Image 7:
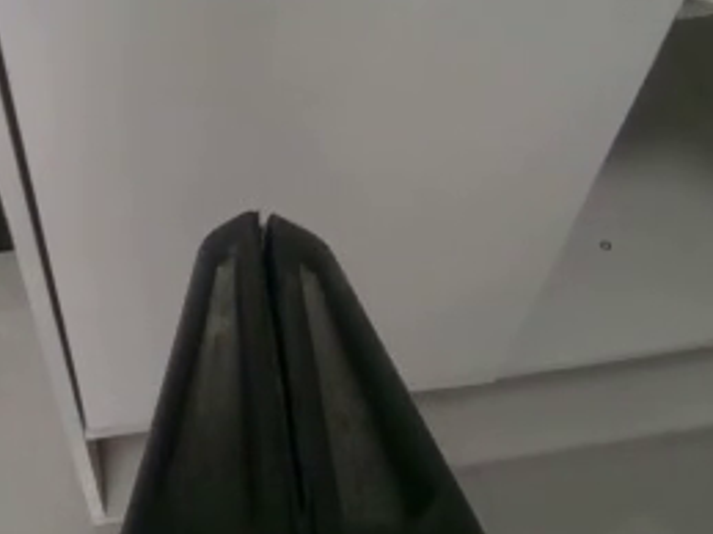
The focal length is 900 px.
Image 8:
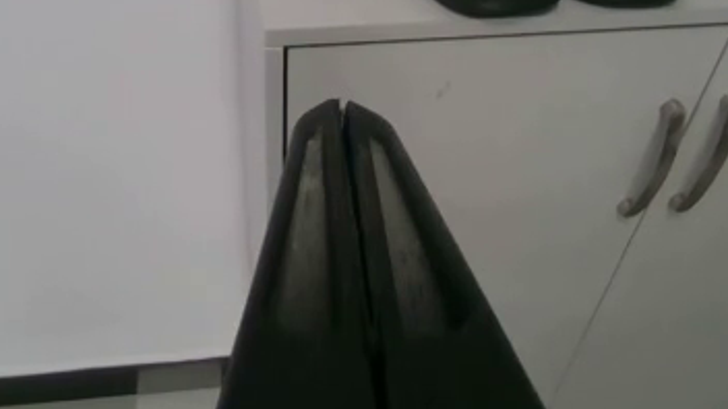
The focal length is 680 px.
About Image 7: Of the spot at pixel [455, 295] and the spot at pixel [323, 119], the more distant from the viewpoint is the spot at pixel [455, 295].
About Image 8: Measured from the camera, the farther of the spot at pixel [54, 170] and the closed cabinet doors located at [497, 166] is the spot at pixel [54, 170].
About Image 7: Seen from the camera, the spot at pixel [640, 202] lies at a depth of 59 cm.
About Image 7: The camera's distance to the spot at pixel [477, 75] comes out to 33 cm.
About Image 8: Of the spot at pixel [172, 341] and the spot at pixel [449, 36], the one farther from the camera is the spot at pixel [172, 341].
